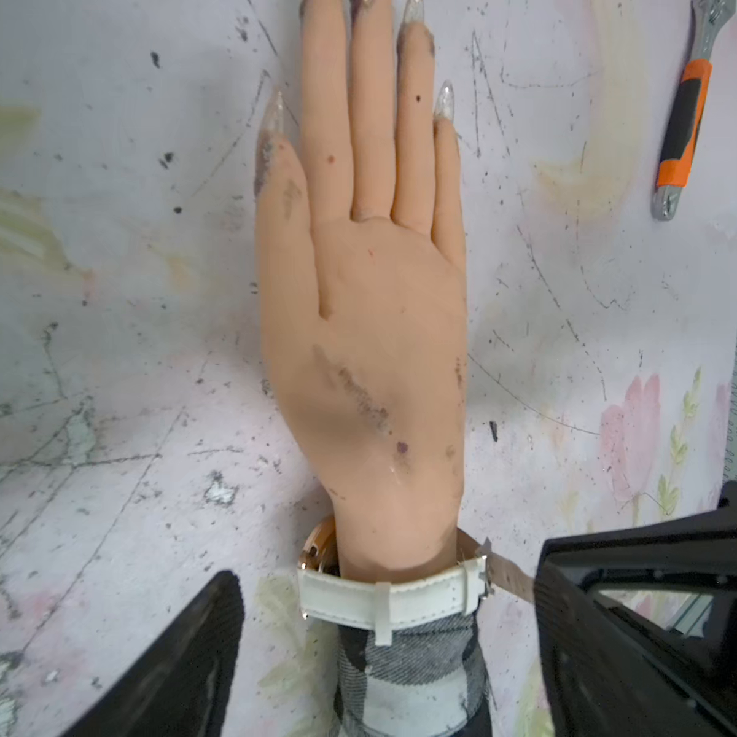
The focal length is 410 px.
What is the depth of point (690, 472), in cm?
42.2
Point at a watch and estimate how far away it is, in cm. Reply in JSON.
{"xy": [381, 607], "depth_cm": 13.4}
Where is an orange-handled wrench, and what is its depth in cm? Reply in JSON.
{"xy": [697, 78], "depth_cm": 30.8}
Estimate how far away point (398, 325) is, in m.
0.138
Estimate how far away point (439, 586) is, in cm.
14.2
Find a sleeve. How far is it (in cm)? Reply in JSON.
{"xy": [414, 684], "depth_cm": 14.1}
